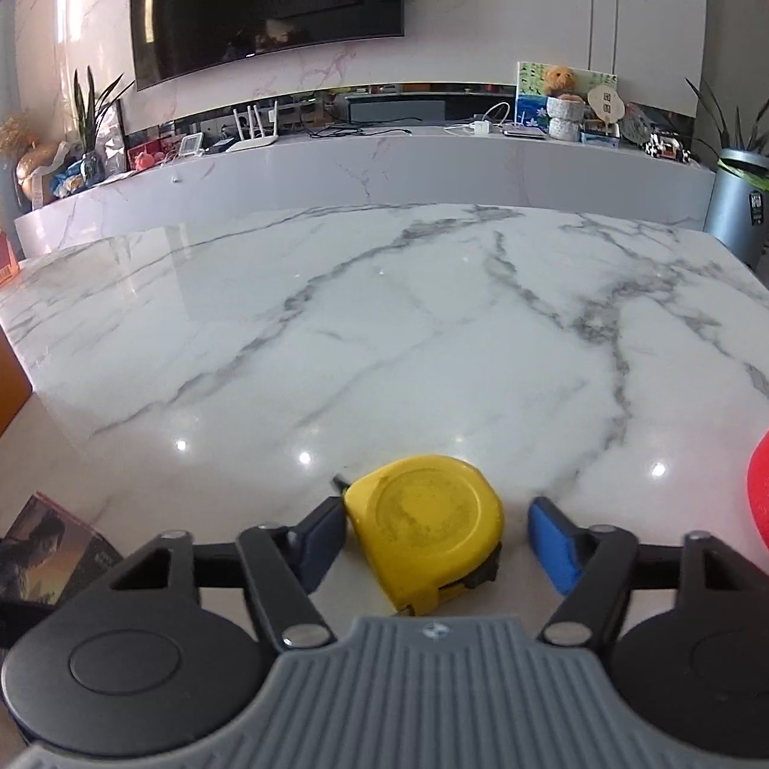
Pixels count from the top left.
Could you tell me the width of the yellow tape measure, in inches?
That'd be about 1.7 in.

